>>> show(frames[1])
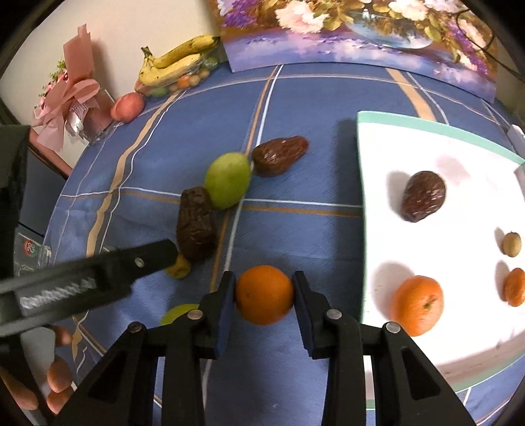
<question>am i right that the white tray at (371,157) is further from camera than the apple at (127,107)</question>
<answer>no</answer>
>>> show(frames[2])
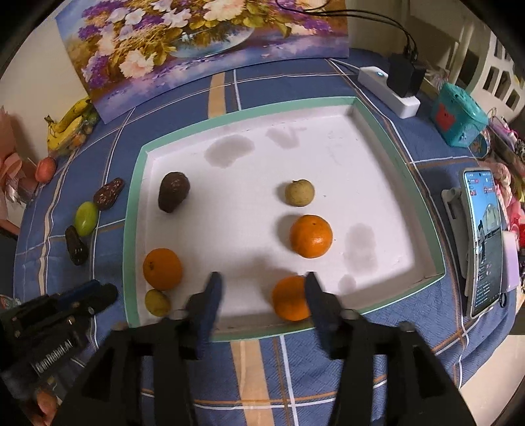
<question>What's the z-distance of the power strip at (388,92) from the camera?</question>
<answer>21.3 cm</answer>
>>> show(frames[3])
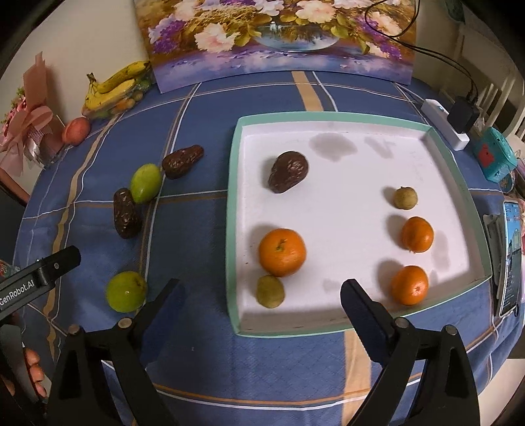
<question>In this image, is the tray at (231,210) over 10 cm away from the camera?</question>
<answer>yes</answer>
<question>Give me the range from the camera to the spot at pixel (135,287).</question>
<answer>15.5 cm</answer>
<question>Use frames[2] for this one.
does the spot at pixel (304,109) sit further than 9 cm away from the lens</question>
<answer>yes</answer>
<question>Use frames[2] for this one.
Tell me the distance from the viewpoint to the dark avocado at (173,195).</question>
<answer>18.8 cm</answer>
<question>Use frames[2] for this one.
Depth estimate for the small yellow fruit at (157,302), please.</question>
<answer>15.5 cm</answer>
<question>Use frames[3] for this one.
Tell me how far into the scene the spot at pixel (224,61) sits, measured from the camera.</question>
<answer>30.3 cm</answer>
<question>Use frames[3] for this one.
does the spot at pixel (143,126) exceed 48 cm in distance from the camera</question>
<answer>no</answer>
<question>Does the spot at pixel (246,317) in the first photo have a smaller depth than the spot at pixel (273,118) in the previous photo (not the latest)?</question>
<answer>yes</answer>
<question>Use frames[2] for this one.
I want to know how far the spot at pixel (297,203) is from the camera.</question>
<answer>17.5 cm</answer>
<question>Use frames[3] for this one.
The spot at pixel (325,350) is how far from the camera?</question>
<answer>14.1 cm</answer>
